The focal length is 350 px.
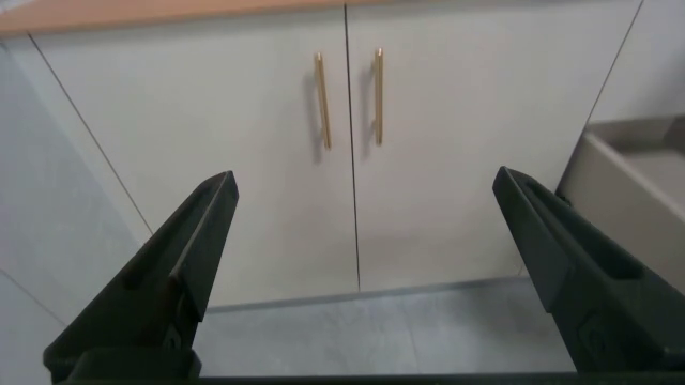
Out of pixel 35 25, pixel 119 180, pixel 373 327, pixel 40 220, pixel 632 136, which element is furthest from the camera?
pixel 373 327

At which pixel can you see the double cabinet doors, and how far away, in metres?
(348,127), 0.541 metres

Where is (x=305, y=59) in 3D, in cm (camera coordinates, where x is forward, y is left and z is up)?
(45.9, 4.7, 18.4)

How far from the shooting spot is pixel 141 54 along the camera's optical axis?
430mm

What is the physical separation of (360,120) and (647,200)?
0.444 m

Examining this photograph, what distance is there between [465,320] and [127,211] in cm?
81.0

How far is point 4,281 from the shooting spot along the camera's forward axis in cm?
40.8

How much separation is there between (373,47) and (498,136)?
272 mm

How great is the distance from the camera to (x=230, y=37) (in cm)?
42.9

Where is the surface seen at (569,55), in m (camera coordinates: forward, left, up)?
(0.497, -0.333, 0.208)

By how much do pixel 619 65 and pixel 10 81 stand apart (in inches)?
33.06

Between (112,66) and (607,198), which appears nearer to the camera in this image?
(112,66)

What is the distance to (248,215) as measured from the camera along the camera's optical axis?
0.636 meters

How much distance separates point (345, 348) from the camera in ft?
2.803

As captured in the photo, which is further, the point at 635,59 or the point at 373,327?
the point at 373,327

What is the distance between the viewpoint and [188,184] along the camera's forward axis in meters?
0.575

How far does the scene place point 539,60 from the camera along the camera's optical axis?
49.8 cm

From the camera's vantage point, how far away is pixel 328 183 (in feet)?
2.005
